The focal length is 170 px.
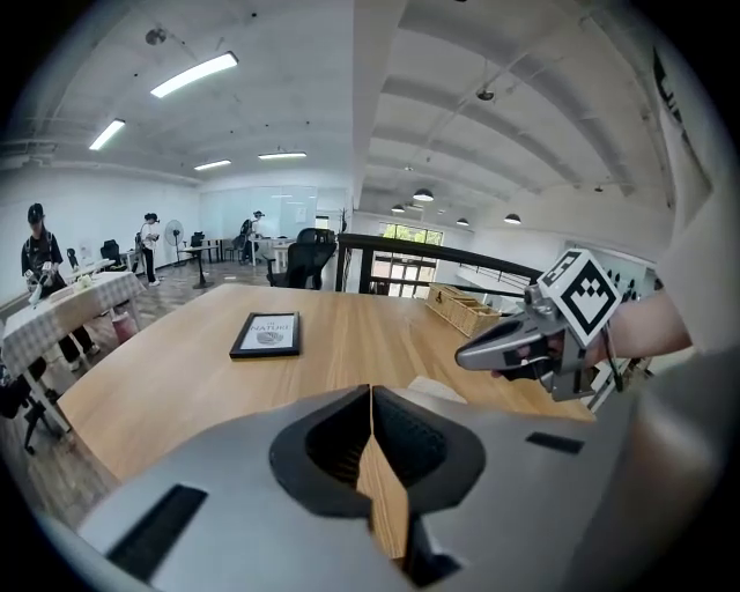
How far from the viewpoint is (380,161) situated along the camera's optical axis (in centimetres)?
482.9

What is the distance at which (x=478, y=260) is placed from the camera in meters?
1.082

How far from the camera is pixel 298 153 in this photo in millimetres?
3408

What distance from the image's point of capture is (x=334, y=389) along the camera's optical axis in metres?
0.307

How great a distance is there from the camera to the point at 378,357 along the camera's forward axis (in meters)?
0.414

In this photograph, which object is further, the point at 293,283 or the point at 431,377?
the point at 293,283

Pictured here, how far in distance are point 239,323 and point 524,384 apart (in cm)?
82.4

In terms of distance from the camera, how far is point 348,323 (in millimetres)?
560

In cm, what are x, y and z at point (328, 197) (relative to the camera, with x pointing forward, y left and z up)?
(515.1, 132.6, 330.9)

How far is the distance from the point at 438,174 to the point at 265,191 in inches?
227.95

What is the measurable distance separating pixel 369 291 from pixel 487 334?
0.910 meters

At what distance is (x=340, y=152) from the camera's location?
13.828ft

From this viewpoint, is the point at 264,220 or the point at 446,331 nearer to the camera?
the point at 446,331

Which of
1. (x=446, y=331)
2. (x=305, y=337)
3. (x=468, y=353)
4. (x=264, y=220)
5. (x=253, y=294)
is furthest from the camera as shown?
(x=264, y=220)

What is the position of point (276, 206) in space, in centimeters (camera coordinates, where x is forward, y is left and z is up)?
(491.5, 301.5, 300.3)

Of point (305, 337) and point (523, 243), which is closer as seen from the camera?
point (305, 337)

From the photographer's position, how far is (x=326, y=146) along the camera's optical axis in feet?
13.167

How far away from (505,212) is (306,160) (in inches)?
296.50

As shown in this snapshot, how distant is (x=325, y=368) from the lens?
355mm

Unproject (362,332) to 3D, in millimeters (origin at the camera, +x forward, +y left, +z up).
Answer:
(516, 22, -102)

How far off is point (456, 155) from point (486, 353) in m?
5.835

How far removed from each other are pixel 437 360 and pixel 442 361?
0.042ft

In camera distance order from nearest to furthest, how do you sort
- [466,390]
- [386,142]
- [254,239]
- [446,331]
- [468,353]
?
1. [468,353]
2. [466,390]
3. [446,331]
4. [386,142]
5. [254,239]
